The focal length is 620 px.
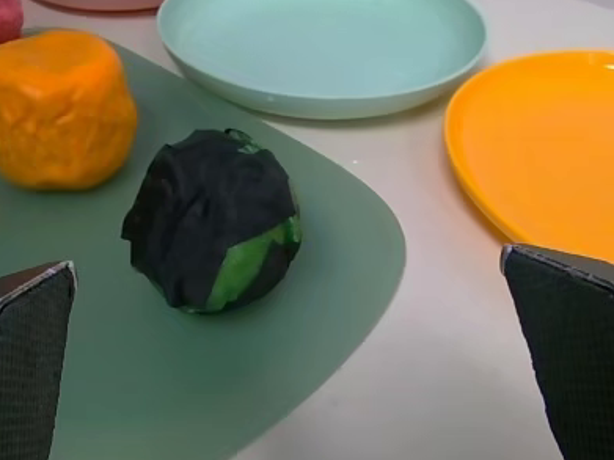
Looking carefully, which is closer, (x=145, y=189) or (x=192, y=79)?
(x=145, y=189)

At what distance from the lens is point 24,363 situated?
7.4 centimetres

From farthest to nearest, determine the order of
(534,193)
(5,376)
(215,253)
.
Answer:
(534,193) → (215,253) → (5,376)

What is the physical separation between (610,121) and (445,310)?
0.168 meters

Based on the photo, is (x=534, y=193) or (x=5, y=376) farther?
(x=534, y=193)

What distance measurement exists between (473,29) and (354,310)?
0.214 meters

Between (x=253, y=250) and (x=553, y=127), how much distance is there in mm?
199

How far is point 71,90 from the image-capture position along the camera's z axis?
9.29 inches

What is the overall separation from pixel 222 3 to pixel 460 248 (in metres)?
0.258

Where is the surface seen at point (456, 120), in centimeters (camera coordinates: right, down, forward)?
(7.3, -5.4, 31.7)

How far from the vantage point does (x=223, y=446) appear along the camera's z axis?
18.6 cm

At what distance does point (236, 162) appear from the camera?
20.1 centimetres

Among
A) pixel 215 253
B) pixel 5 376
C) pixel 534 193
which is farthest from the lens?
pixel 534 193

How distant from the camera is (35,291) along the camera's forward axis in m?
0.079

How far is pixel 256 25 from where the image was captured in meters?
0.405

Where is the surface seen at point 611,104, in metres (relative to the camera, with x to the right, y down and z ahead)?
(0.160, -0.067, 0.350)

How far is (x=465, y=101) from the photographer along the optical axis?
0.331 m

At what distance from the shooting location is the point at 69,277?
0.309 ft

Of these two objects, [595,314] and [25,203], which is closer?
[595,314]

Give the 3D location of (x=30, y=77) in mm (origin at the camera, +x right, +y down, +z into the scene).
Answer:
(-108, -60, 232)

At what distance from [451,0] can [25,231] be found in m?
0.292

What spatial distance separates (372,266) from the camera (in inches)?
9.87

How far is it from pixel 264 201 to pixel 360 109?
0.436 ft
